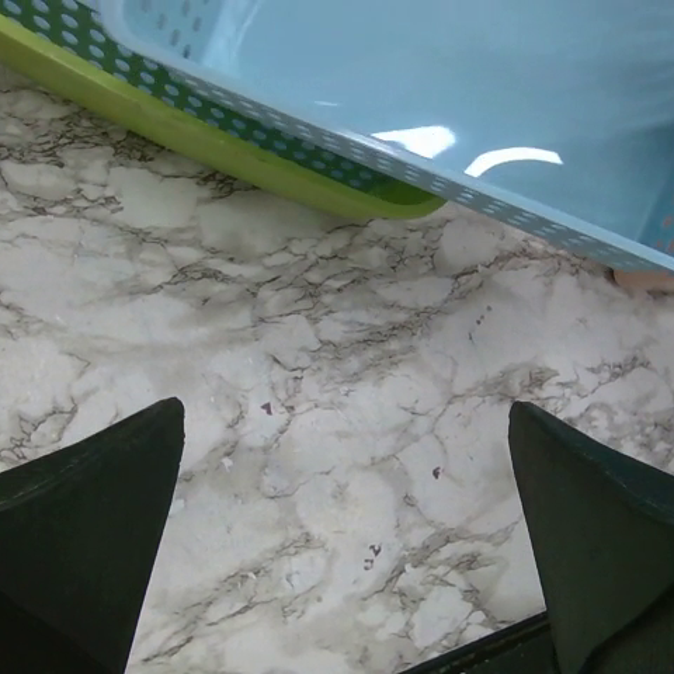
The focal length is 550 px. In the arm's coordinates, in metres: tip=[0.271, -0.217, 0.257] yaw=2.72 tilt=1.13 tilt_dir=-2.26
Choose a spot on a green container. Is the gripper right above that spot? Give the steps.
Green container: at (242, 150)
Where the gripper would land: (173, 434)
Error right in the image ≈ 0.012 m
Error up in the image ≈ 0.161 m
Image right, in the arm's axes = (cos(yaw), sin(yaw)) = (cos(2.72), sin(2.72)) = (-0.912, 0.409)
Image up, in the arm's axes = (-sin(yaw), cos(yaw)) = (-0.409, -0.912)
Move = error right * image right + error up * image up = 0.012 * (-0.912, 0.409) + 0.161 * (-0.409, -0.912) = (-0.077, -0.142) m
New position = tip + move = (0.271, -0.217) + (-0.077, -0.142) = (0.194, -0.359) m
Distance to move = sqrt((-0.077)^2 + (-0.142)^2) = 0.162 m
Lined up (within 0.02 m)? 0.162 >= 0.02, so no
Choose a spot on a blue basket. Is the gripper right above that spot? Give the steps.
Blue basket: at (584, 125)
Where the gripper would land: (173, 434)
Error right in the image ≈ 0.168 m
Error up in the image ≈ 0.164 m
Image right, in the arm's axes = (cos(yaw), sin(yaw)) = (cos(2.72), sin(2.72)) = (-0.912, 0.409)
Image up, in the arm's axes = (-sin(yaw), cos(yaw)) = (-0.409, -0.912)
Move = error right * image right + error up * image up = 0.168 * (-0.912, 0.409) + 0.164 * (-0.409, -0.912) = (-0.220, -0.081) m
New position = tip + move = (0.271, -0.217) + (-0.220, -0.081) = (0.051, -0.298) m
Distance to move = sqrt((-0.220)^2 + (-0.081)^2) = 0.234 m
Lined up (within 0.02 m)? 0.234 >= 0.02, so no
